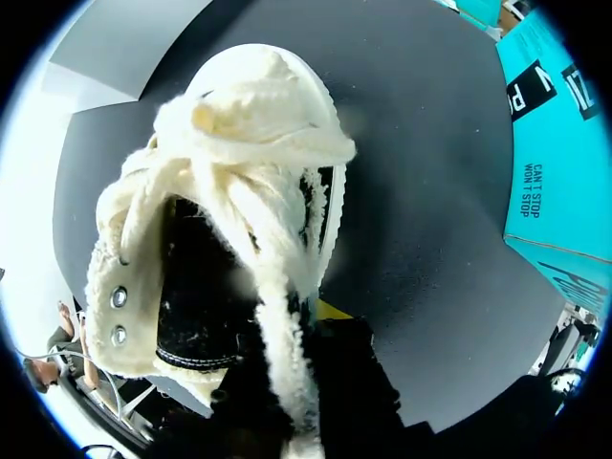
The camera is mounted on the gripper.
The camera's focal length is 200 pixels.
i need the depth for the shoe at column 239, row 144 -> Roughly 5.9 centimeters.
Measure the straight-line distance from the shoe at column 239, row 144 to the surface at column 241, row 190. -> Straight line: 1.5 centimeters.
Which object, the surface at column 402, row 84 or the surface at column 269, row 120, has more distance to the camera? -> The surface at column 402, row 84, by depth.
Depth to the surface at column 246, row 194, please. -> 6.1 centimeters, roughly.
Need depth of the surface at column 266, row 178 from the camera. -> Somewhere near 6.3 centimeters.
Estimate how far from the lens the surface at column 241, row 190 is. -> Approximately 6.1 centimeters.
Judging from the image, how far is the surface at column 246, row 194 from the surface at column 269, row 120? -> roughly 2.9 centimeters
